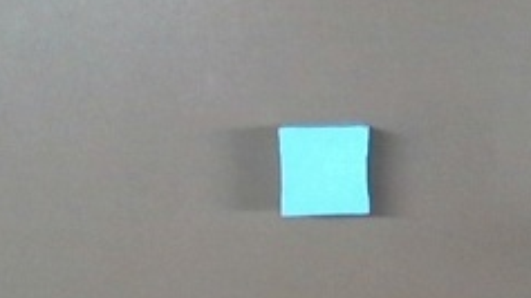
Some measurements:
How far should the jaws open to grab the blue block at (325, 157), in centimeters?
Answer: Best guess: 5.8 centimeters.
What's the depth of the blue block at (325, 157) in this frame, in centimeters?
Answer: Depth: 59.2 centimeters.
